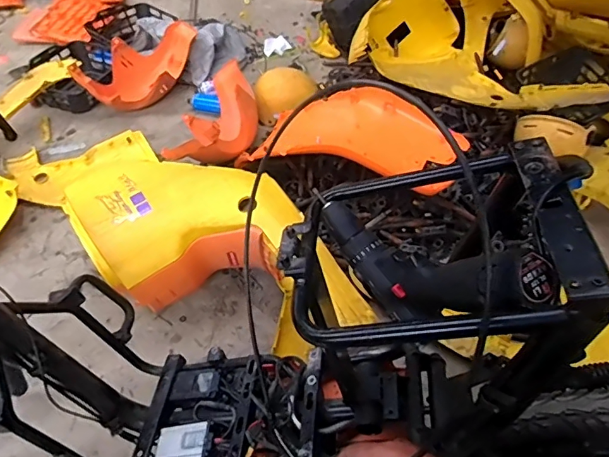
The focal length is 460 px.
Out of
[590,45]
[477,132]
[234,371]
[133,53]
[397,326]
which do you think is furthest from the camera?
[133,53]

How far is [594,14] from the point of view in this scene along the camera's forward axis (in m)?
1.37

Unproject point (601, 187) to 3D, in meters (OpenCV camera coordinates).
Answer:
(0.804, -0.112, 1.252)

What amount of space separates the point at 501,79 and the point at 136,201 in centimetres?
153.0

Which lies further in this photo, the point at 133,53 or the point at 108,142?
the point at 133,53

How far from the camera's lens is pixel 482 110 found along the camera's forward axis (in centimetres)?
141.5

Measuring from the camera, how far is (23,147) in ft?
4.87

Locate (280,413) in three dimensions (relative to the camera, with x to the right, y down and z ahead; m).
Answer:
(-0.038, 0.301, 0.749)

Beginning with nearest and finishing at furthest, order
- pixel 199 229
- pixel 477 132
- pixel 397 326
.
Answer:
pixel 397 326, pixel 199 229, pixel 477 132

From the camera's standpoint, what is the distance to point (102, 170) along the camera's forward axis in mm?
1070

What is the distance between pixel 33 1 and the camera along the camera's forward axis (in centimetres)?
225.7

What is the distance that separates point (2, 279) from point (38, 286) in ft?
0.30

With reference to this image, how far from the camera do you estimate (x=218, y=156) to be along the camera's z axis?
1.36 metres

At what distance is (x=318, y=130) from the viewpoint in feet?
4.33

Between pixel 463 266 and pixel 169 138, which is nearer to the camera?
pixel 463 266

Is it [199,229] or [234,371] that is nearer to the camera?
[234,371]

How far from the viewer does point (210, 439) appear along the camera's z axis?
0.74 meters

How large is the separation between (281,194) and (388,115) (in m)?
0.51

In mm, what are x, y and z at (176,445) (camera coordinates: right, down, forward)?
(-210, 357, 757)

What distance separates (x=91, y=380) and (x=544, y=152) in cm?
74.8

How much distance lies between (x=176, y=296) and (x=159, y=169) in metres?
0.29

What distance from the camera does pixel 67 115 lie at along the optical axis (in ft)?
5.32

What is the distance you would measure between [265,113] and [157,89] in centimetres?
40.9
